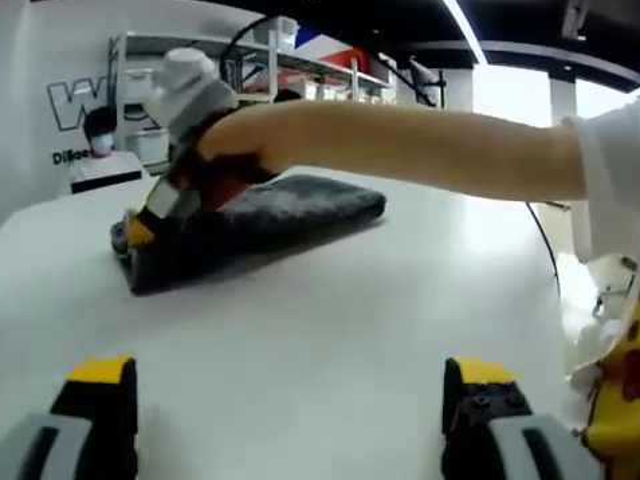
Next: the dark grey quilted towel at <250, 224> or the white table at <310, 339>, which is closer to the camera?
white table
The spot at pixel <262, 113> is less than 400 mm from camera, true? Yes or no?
yes
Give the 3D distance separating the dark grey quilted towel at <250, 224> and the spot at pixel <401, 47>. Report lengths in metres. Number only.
6.085
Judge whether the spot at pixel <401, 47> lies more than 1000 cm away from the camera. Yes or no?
no
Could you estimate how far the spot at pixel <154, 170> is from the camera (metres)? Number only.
1.890
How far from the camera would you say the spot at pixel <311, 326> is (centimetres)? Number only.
19.6
